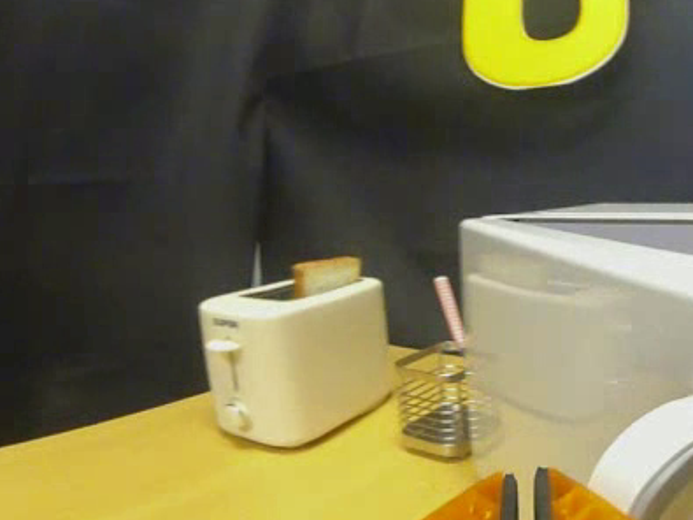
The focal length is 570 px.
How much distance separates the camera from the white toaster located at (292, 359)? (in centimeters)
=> about 55.8 cm
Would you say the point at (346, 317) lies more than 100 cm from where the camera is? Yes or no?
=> no
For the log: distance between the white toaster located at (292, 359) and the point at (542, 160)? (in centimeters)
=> about 46.5 cm
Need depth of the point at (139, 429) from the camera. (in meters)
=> about 0.663 m
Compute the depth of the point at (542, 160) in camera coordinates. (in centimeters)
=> about 75.3 cm
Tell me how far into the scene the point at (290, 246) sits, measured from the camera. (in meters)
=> about 1.117 m
